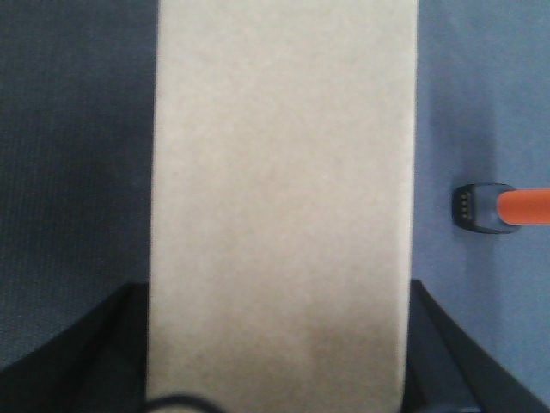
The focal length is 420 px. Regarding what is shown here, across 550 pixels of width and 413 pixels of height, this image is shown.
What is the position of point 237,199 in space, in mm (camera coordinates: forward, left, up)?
(79, 5, -2)

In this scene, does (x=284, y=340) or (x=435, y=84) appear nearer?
(x=284, y=340)

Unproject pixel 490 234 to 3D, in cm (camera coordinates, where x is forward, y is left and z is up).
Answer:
(42.3, -22.2, -4.5)

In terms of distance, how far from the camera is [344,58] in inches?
3.14

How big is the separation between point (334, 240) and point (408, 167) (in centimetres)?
1.9

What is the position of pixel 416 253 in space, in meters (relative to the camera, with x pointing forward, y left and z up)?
(0.372, -0.132, -0.056)

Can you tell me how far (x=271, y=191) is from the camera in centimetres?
7.9

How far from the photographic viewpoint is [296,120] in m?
0.08

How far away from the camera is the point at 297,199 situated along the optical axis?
0.08 metres

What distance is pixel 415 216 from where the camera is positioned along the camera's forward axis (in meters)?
0.37

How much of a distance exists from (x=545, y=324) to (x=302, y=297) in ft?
1.40

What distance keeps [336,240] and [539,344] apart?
1.380 ft

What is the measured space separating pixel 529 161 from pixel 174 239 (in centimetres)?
45.8

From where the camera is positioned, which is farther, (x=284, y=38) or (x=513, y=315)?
(x=513, y=315)

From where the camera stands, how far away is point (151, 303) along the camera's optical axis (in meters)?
0.08

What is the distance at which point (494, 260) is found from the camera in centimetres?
41.0

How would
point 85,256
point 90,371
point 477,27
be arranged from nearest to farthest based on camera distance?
point 90,371 → point 85,256 → point 477,27

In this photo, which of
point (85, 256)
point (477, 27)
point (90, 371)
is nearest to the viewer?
point (90, 371)

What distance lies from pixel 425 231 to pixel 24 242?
31.0 centimetres

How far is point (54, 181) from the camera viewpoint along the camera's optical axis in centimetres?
23.8

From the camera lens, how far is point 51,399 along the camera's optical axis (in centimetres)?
6.1

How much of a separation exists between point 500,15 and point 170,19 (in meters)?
0.41

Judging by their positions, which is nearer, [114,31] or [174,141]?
[174,141]
